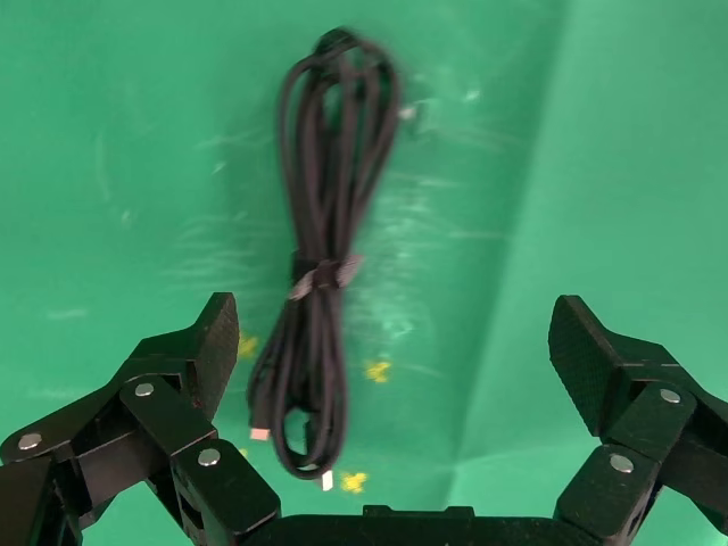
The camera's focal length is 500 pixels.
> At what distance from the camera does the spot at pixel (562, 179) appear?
208 mm.
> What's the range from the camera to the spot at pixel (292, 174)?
202 mm.
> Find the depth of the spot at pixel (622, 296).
219 mm.
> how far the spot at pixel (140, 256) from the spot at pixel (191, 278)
25 mm.
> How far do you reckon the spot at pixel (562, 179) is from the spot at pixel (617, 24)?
62 mm.
